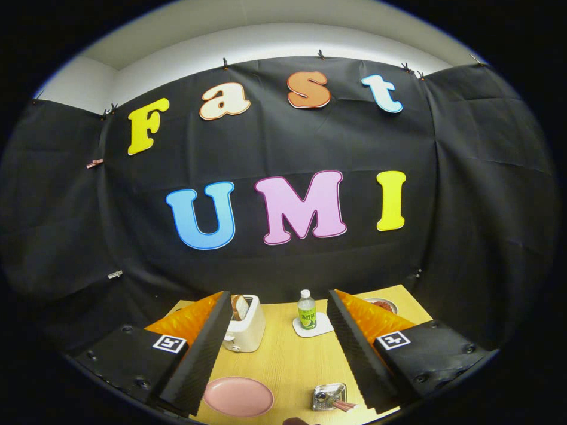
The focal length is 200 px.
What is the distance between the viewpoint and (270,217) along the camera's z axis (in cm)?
81.0

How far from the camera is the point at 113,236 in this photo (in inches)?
30.27

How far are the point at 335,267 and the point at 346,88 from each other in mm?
985

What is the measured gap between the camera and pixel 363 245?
0.838 metres

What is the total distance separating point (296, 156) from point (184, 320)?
0.771 m

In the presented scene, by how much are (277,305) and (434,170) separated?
112.4cm

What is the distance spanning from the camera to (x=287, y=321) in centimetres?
67.9

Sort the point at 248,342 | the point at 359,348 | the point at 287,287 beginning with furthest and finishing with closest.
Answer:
the point at 287,287
the point at 248,342
the point at 359,348

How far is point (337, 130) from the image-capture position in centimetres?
75.9

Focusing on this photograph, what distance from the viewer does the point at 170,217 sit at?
80.3 cm

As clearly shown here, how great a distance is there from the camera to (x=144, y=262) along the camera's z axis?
837 mm

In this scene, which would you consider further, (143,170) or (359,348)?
(143,170)

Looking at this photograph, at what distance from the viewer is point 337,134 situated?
0.762m

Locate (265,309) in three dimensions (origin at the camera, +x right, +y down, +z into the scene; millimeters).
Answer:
(-83, 512, 794)

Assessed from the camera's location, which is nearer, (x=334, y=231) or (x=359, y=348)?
(x=359, y=348)

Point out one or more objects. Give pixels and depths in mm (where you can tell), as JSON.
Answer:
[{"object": "wooden table", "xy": [287, 361], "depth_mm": 437}, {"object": "wire cutlery holder", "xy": [328, 396]}, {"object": "round pink plate", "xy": [238, 396]}]

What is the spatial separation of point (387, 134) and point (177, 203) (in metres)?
1.034

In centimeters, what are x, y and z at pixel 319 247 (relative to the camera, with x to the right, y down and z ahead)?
(15.8, 17.3, 83.3)
